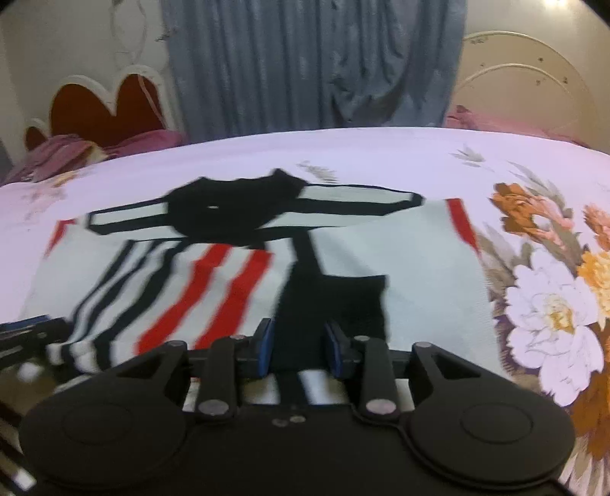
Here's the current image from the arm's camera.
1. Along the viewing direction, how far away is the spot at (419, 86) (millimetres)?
About 1079 millimetres
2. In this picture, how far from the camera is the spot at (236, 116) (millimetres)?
About 1303 millimetres
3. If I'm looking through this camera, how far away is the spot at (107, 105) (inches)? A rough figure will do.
About 47 inches
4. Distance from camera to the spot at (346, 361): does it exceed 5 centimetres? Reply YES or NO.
YES
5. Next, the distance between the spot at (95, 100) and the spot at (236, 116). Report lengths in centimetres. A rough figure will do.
About 94 centimetres
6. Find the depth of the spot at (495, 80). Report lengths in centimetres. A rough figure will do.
About 106 centimetres
